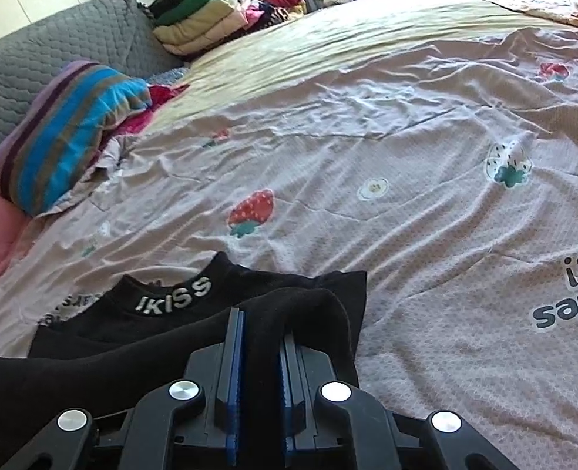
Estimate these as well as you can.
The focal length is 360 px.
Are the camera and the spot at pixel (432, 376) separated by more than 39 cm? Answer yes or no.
no
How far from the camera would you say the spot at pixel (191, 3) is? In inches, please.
approx. 60.8 in
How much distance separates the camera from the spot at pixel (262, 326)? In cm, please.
approx. 10.8 cm
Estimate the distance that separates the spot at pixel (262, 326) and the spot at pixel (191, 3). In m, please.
approx. 1.948 m
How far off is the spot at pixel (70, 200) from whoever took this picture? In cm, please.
approx. 70.4 cm
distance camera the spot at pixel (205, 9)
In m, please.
approx. 1.553 m
